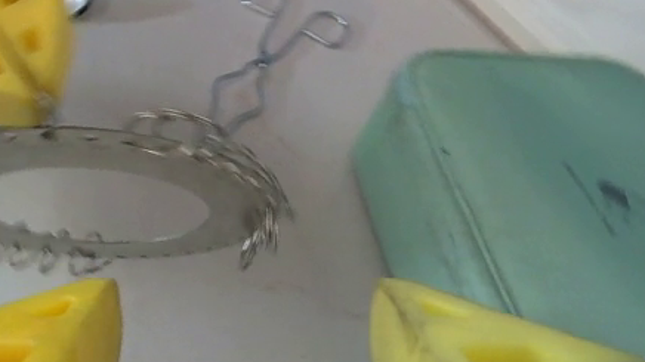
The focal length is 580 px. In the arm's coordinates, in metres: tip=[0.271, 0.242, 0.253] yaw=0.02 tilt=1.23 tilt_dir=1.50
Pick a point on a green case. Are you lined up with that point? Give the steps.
Green case: at (539, 188)
Going straight down, the gripper lands: below the image
Gap right in the image ~ 0.213 m
Gap up in the image ~ 0.156 m
Image right, in the arm's axes = (cos(yaw), sin(yaw)) = (cos(0.02), sin(0.02)) = (1.000, 0.020)
Image up, in the arm's axes = (-sin(yaw), cos(yaw)) = (-0.020, 1.000)
Move = gap right * image right + gap up * image up = 0.213 * (1.000, 0.020) + 0.156 * (-0.020, 1.000) = (0.210, 0.160) m
Target = tip + move = (0.271, 0.242) + (0.210, 0.160) = (0.481, 0.402) m
Distance to move = sqrt(0.210**2 + 0.160**2) = 0.264 m
Lined up (within 0.02 m)? 0.264 >= 0.02, so no
